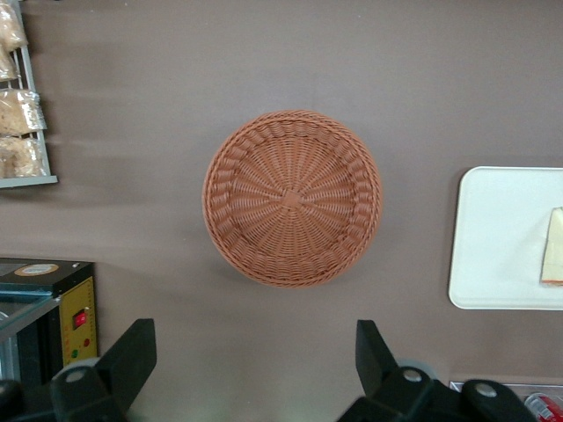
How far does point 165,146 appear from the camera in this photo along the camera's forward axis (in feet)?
1.960

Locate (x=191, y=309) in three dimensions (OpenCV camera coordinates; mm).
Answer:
(-177, 180, 650)

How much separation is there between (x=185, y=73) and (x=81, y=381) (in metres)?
0.566

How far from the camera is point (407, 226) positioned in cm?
61.9

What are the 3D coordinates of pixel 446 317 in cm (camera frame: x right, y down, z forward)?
(31.1, 19.6, 64.9)

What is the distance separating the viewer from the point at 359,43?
56.5 centimetres

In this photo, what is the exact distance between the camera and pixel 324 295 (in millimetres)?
643

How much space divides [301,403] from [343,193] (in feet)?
1.418

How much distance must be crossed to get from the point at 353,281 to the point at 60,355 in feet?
1.661

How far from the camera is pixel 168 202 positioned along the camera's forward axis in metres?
0.615

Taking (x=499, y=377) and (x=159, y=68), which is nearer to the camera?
(x=159, y=68)

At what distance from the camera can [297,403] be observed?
0.683m

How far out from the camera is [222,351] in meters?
0.665

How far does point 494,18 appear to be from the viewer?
0.558 metres

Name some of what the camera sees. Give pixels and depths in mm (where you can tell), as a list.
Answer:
- sandwich (554, 250)
- basket (292, 198): 596 mm
- tray (493, 236): 619 mm

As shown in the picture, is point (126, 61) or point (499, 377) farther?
point (499, 377)

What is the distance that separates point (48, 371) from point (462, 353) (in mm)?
728

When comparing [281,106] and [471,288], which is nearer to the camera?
[281,106]
